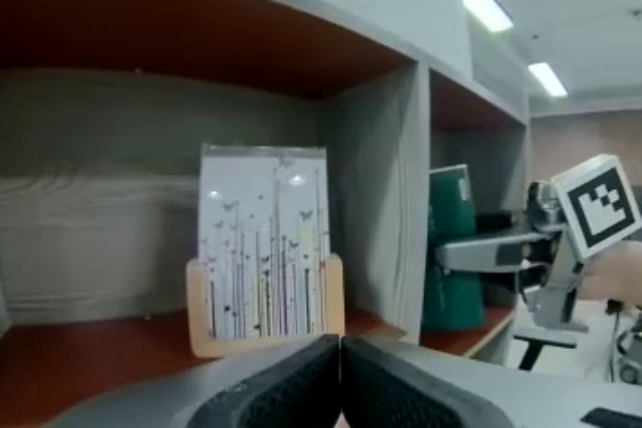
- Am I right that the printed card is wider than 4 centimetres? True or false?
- True.
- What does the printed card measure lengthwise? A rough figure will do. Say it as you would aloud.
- Thirteen centimetres.
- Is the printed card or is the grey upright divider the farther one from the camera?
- The grey upright divider.
